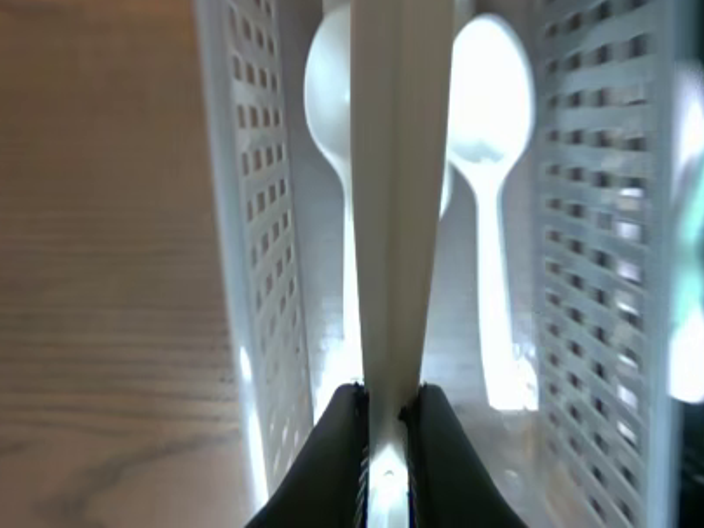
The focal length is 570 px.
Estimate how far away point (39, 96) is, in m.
0.227
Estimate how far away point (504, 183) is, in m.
0.243
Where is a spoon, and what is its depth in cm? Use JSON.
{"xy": [330, 54], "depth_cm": 22.8}
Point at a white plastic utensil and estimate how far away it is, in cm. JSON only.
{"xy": [492, 74], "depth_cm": 22.1}
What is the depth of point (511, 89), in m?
0.223
